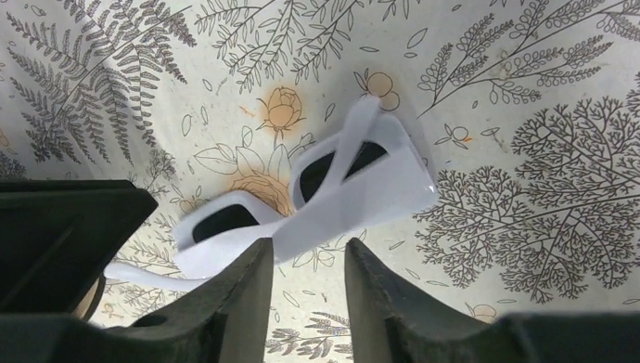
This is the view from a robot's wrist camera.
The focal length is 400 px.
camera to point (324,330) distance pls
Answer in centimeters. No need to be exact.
I'd estimate 23 cm.

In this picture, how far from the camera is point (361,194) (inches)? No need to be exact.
It's 7 in away.

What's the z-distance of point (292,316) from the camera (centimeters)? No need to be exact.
23 cm from the camera.

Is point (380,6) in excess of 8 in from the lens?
no

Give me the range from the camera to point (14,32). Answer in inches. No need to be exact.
Close to 9 in.

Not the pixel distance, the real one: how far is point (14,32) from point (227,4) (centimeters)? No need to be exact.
Just about 14 cm.

